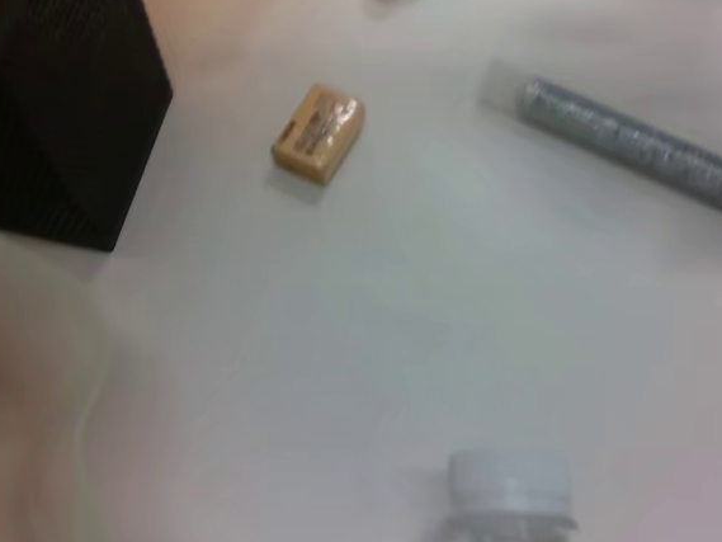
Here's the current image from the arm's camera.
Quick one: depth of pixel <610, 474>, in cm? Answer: 24.4cm
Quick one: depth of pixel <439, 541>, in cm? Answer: 23.5cm
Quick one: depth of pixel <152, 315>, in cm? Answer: 26.3cm
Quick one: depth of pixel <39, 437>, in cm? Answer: 24.5cm
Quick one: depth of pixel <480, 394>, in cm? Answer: 25.4cm
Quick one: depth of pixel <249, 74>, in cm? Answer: 30.4cm
